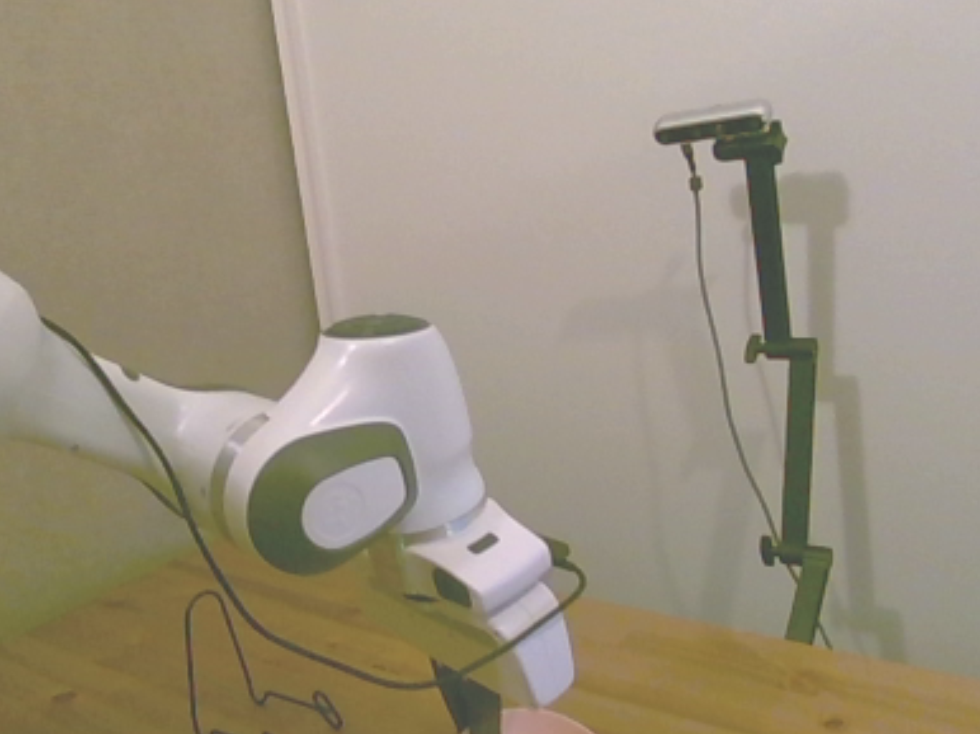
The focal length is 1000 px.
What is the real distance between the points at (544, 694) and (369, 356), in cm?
23.9
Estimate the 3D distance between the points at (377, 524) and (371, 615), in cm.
19.9
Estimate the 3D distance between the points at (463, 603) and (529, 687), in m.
0.067
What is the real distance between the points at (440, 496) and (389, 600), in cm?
13.4
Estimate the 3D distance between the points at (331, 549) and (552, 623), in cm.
15.5
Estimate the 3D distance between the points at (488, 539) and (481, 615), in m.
0.048
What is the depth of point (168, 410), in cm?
63.3
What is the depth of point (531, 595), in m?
0.623
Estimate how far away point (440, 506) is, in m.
0.626
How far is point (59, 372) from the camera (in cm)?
57.0
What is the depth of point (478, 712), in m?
0.713
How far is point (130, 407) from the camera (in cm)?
61.3
